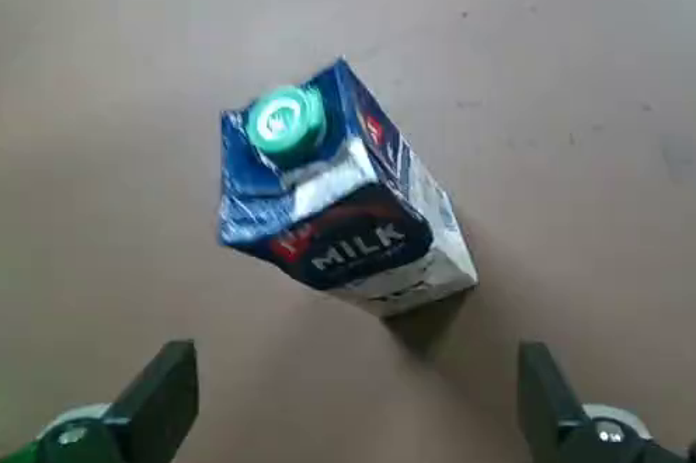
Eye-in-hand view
Operator: From the wrist cam's point of view, where is the carton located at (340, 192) relative to the gripper's aim, horizontally and vertically? Roughly is fine.
Robot: Left by 1 centimetre and up by 4 centimetres
Operator: How far from the camera would you say the carton is? Roughly is fine.
Robot: 20 centimetres
